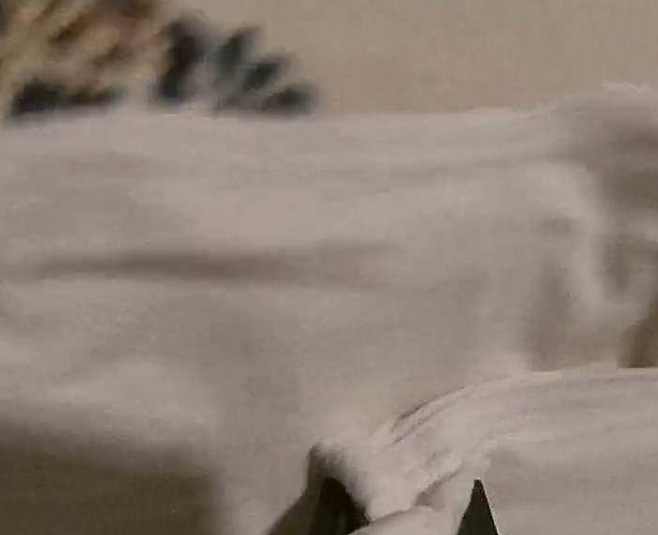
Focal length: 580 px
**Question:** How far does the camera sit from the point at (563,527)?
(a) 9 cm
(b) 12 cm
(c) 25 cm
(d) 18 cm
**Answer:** b

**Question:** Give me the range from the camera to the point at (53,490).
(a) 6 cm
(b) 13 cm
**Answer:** b

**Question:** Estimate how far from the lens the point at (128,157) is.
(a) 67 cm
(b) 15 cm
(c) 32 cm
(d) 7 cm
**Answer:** b

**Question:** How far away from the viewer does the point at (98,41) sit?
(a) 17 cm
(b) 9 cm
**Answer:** a

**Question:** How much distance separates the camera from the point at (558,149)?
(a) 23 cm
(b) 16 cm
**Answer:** b

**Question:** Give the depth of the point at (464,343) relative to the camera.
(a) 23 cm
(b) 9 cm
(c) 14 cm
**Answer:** c

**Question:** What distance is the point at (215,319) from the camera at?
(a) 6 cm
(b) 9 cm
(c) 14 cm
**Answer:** c

